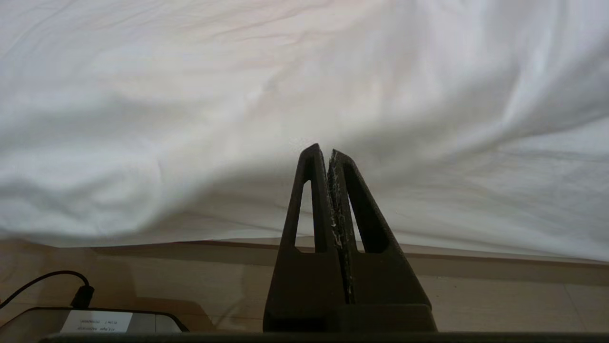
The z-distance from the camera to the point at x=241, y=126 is 29 centimeters.
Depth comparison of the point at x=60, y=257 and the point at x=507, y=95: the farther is the point at x=60, y=257.
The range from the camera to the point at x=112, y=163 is 31 centimeters.
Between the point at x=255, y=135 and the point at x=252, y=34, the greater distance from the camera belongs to the point at x=252, y=34.
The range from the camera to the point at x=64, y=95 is 32 centimeters.
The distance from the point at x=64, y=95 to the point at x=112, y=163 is 9 centimeters.
